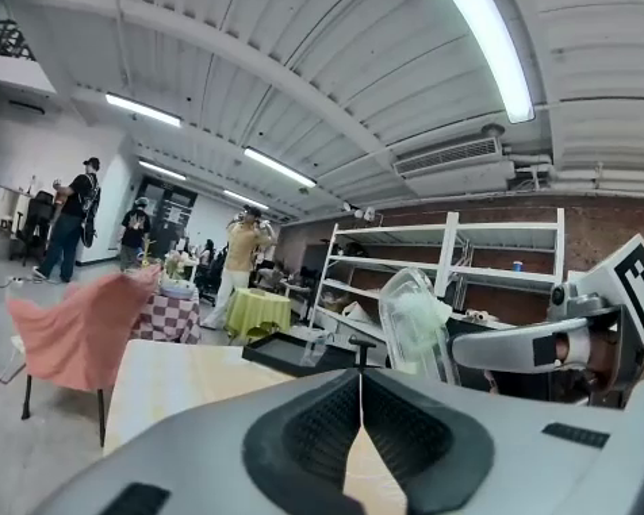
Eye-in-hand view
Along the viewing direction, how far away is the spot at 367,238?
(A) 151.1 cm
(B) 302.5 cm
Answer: B
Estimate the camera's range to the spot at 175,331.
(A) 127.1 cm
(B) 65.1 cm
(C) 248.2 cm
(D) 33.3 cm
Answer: A
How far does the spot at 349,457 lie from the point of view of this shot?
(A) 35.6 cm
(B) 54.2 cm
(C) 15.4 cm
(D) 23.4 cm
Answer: D
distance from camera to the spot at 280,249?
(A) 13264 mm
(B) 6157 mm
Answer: B
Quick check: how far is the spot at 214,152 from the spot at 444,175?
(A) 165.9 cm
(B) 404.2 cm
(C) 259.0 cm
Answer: B
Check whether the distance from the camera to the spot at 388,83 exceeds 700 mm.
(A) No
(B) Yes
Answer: B
